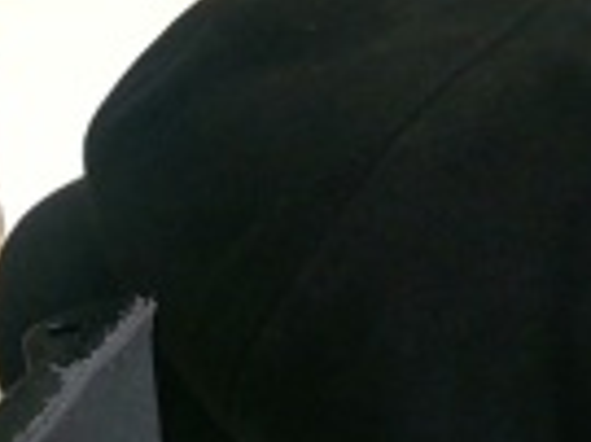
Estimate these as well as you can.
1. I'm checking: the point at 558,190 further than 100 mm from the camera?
yes
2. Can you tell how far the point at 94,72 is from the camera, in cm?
around 37.8 cm
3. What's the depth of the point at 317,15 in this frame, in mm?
around 216 mm
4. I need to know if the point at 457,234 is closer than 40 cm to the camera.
yes
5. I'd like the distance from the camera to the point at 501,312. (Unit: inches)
around 7.0 in
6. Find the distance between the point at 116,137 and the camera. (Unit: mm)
around 222 mm
